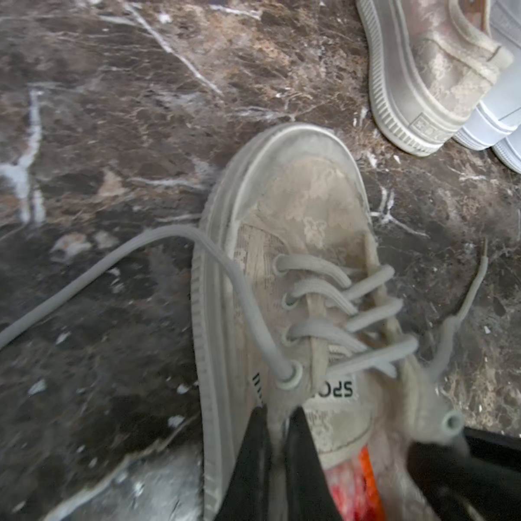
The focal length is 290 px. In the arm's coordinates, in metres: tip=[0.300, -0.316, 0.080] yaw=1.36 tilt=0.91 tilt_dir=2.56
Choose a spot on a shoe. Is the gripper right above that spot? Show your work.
Shoe: at (438, 60)
Spot straight below the gripper: (243, 408)
Gap right in the image ≈ 0.137 m
Gap up in the image ≈ 0.216 m
Image right, in the arm's axes = (cos(yaw), sin(yaw)) = (cos(1.36), sin(1.36)) = (0.209, 0.978)
Image up, in the arm's axes = (-sin(yaw), cos(yaw)) = (-0.978, 0.209)
Move = gap right · image right + gap up · image up = 0.137 · (0.209, 0.978) + 0.216 · (-0.978, 0.209) = (-0.183, 0.179) m
Goal = tip + move = (0.300, -0.316) + (-0.183, 0.179) = (0.117, -0.137) m
Length of the move = √((-0.183)² + 0.179²) = 0.256 m
Lined up (within 0.02 m)? 0.256 ≥ 0.02, so no
